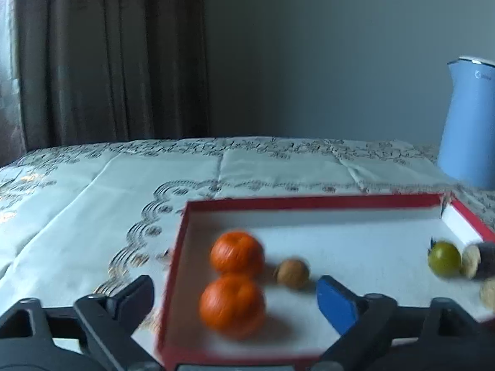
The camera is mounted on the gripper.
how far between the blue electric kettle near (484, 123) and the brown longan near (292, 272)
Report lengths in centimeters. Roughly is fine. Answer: approx 46 centimeters
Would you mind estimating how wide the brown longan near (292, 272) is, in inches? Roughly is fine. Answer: Just about 1 inch.
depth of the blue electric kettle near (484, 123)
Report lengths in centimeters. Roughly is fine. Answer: 40 centimeters from the camera.
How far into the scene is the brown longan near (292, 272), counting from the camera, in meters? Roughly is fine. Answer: 0.24 meters or so.
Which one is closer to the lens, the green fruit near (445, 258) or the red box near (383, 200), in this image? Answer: The green fruit, by the look of it.
